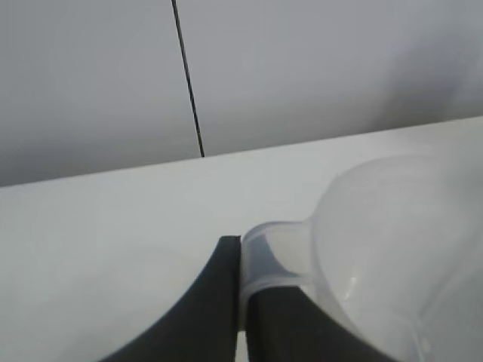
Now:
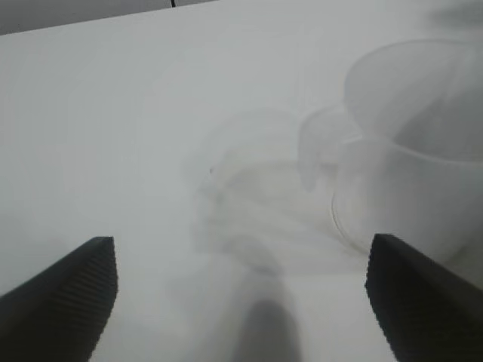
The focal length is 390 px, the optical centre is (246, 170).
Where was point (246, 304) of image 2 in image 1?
out of view
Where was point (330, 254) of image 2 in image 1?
out of view
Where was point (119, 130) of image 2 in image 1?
[143, 303]
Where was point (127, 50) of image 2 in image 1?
[155, 209]
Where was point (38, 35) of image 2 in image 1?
[75, 188]
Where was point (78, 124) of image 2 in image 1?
[103, 295]
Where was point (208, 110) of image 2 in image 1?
hidden
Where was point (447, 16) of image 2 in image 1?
[459, 186]
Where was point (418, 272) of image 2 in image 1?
on the gripper
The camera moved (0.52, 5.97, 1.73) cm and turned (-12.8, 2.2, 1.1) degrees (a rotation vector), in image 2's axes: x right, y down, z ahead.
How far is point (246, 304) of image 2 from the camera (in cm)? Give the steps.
Same point in image 1: out of view, so can't triangulate
Depth ≈ 18.1 cm
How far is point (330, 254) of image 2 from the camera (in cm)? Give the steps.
Same point in image 1: out of view, so can't triangulate
Depth ≈ 19.3 cm
